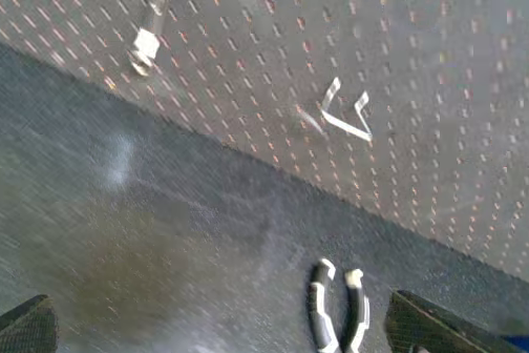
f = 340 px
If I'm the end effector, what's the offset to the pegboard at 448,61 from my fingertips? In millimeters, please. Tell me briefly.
Roughly 160 millimeters right, 48 millimeters up and 206 millimeters forward.
